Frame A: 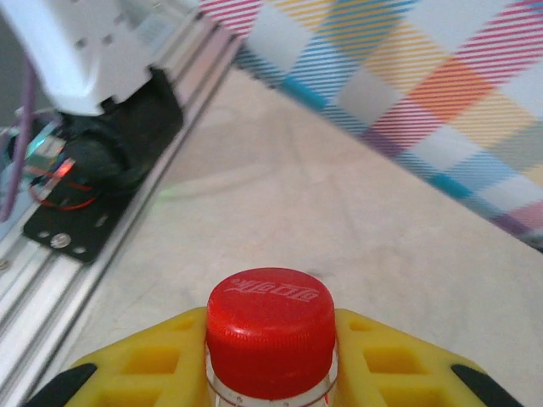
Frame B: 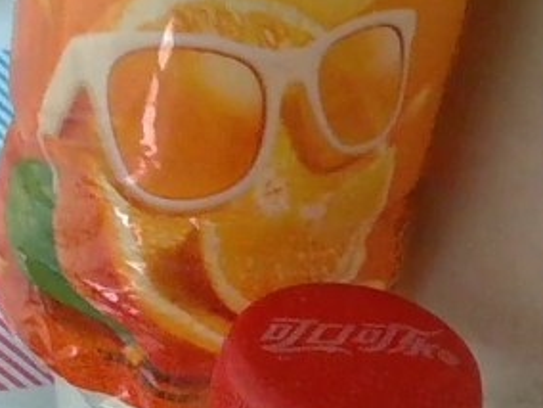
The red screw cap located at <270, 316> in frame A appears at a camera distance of 7.1 cm.
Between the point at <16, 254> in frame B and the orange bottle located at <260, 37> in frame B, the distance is 4.7 cm.
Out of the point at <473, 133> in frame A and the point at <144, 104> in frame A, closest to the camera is the point at <144, 104> in frame A.
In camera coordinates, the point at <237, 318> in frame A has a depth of 7.2 cm.
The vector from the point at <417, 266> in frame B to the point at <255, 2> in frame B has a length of 6.5 cm.
